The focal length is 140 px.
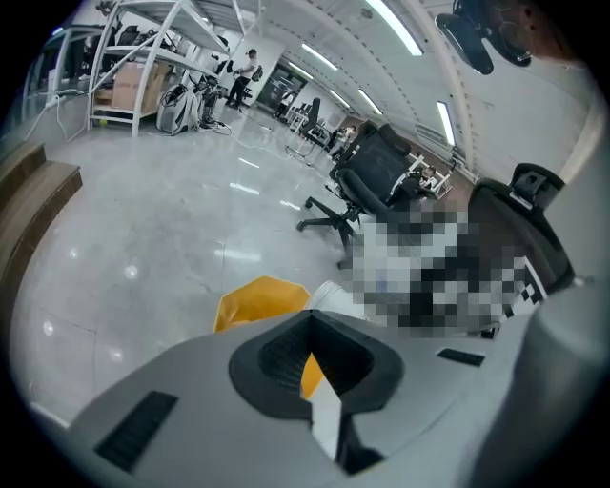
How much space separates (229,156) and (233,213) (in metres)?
0.723

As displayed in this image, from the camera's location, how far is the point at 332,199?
179.7cm

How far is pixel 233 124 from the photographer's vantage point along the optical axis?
5.749ft

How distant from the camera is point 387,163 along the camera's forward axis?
42.37 inches

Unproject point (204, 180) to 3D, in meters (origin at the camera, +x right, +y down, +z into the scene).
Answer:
(-0.622, -0.360, 0.731)

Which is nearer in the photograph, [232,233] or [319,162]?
[232,233]

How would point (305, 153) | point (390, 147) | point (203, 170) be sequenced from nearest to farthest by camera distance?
point (203, 170)
point (390, 147)
point (305, 153)

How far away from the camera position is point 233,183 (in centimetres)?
87.2

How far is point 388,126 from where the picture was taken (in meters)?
1.016

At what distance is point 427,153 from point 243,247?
18.834ft

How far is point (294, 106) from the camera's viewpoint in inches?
209.75

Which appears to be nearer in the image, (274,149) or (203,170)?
(203,170)

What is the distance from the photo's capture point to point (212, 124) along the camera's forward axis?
126.4 centimetres

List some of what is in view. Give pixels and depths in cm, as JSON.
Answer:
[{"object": "bin", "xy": [254, 299], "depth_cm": 32.8}]

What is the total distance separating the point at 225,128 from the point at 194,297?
1986mm

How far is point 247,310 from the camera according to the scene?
366 mm

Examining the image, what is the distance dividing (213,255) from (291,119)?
7.750 m

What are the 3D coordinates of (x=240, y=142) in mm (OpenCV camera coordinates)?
(-769, -1133, 1401)
